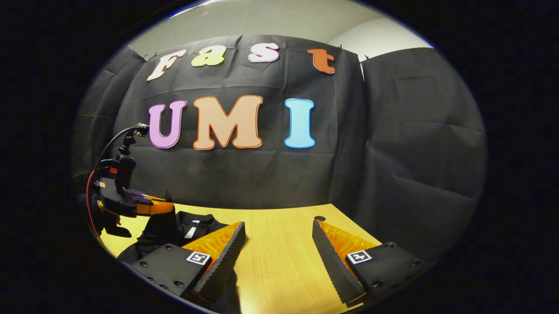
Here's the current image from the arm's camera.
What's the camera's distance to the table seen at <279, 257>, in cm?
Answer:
The range from the camera to the table seen at <279, 257> is 37 cm.
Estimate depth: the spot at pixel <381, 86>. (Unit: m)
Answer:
The depth of the spot at pixel <381, 86> is 0.60 m.
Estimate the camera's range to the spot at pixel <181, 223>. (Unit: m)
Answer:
The depth of the spot at pixel <181, 223> is 0.45 m.
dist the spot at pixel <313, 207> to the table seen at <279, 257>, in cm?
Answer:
A string stretched from the spot at pixel <313, 207> to the table seen at <279, 257> would measure 45 cm.
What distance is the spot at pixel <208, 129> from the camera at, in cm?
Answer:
The camera sees the spot at pixel <208, 129> at a depth of 62 cm.
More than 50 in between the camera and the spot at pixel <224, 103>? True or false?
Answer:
false
